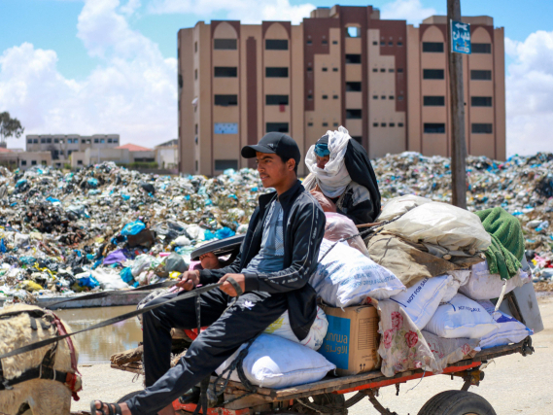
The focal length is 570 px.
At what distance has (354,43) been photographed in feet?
155

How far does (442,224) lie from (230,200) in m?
15.9

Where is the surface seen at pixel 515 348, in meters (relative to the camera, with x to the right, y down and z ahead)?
(1.65, 0.97, 3.94)

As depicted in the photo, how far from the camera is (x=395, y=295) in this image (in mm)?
3451

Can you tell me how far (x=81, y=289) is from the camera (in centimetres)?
1149

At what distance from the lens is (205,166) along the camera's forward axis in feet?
151

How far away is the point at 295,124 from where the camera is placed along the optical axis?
4629 cm

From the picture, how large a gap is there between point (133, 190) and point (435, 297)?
60.2 ft

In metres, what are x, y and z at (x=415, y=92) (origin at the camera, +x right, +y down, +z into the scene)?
(11.63, -9.60, 47.62)

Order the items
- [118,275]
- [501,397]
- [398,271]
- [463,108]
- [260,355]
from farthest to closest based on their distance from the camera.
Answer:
1. [118,275]
2. [463,108]
3. [501,397]
4. [398,271]
5. [260,355]

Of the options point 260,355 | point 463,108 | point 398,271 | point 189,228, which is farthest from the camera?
point 189,228

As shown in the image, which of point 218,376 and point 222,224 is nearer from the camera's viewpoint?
point 218,376

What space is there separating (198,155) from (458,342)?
43.7 meters

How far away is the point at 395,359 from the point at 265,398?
2.75 feet

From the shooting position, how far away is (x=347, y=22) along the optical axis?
47.4m

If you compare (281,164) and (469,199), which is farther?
(469,199)

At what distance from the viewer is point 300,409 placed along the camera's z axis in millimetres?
3405

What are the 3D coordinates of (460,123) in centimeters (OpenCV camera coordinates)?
(273, -124, 847)

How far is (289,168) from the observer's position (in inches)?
131

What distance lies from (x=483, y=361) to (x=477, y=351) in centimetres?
23

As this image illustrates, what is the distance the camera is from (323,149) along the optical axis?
4489mm

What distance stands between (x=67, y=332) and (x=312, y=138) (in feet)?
146

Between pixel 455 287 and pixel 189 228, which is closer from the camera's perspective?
pixel 455 287
